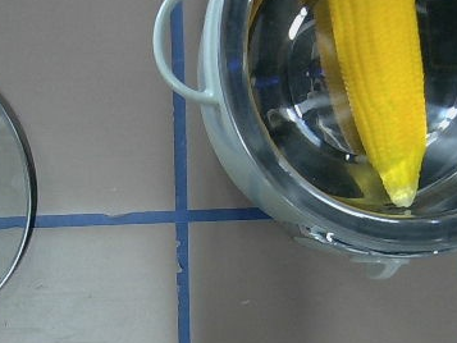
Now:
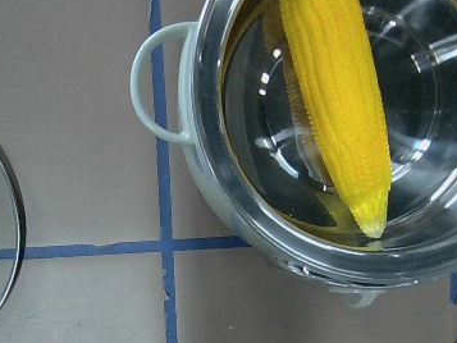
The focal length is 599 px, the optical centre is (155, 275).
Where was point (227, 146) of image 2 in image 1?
[252, 104]
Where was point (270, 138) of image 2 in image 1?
[293, 107]
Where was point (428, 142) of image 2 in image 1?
[455, 110]
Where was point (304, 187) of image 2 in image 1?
[327, 156]
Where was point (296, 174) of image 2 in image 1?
[319, 143]
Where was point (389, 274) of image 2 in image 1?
[418, 241]
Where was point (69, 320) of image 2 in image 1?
[80, 291]
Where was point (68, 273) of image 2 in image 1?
[79, 242]
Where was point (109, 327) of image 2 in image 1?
[120, 299]
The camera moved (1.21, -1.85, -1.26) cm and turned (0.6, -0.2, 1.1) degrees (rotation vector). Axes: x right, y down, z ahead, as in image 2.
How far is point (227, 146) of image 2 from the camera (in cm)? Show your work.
In image 1: (252, 104)
Lens distortion: small
Without the rotation = (252, 104) rotated by (-0.6, 0.2, -1.1) degrees = (251, 109)
Disparity in y = 109 - 146 = -37 px
Pixels from centre = 109 - 275 = -166 px
Depth = (focal length * move down - pixels from centre * move ahead) / disparity = (599 * (-1.85) - (-166) * (-1.26)) / (-37) = (-1108.15 - 209.16) / (-37) = -1317.31 / (-37) = 35.6 cm
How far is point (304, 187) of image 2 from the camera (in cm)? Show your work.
In image 1: (327, 156)
Lens distortion: small
Without the rotation = (327, 156) rotated by (-0.6, 0.2, -1.1) degrees = (327, 159)
Disparity in y = 159 - 187 = -28 px
Pixels from centre = 159 - 275 = -116 px
Depth = (focal length * move down - pixels from centre * move ahead) / disparity = (599 * (-1.85) - (-116) * (-1.26)) / (-28) = (-1108.15 - 146.16) / (-28) = -1254.31 / (-28) = 44.8 cm
